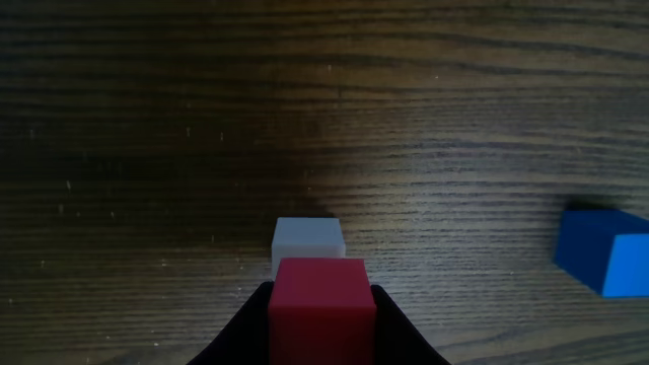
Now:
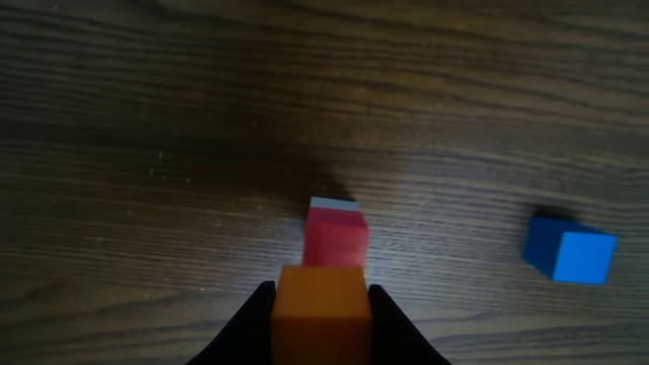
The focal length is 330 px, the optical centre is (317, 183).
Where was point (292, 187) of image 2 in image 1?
[251, 207]
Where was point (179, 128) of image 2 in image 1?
[87, 147]
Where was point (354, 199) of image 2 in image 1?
[333, 214]
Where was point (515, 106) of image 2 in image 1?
[538, 70]
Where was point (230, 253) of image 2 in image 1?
[185, 298]
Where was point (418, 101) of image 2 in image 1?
[407, 76]
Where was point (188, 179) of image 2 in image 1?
[112, 213]
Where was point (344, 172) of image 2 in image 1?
[317, 182]
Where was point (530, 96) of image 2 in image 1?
[558, 53]
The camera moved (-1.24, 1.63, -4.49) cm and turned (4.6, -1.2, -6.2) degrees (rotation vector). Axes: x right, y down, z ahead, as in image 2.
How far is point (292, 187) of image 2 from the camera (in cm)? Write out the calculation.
Match in image 1: (251, 207)
Lens distortion: small
Without the rotation = (251, 207) rotated by (-4.6, 1.2, 6.2) degrees = (254, 227)
Parallax in y = 227 - 187 = 40 px
Pixels from centre = 227 - 183 = 44 px
Depth = (focal length × move down - pixels from centre × move ahead) / parallax = (330 × 1.63 - 44 × (-4.49)) / 40 = (537.9 - (-197.56)) / 40 = 735.46 / 40 = 18.4 cm
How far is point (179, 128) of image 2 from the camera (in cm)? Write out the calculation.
Match in image 1: (87, 147)
Lens distortion: small
Without the rotation = (87, 147) rotated by (-4.6, 1.2, 6.2) degrees = (103, 150)
Parallax in x = 103 - 179 = -76 px
Pixels from centre = 103 - 317 = -214 px
Depth = (focal length × move right - pixels from centre × move ahead) / parallax = (330 × (-1.24) - (-214) × (-4.49)) / (-76) = (-409.2 - 960.86) / (-76) = -1370.06 / (-76) = 18.0 cm
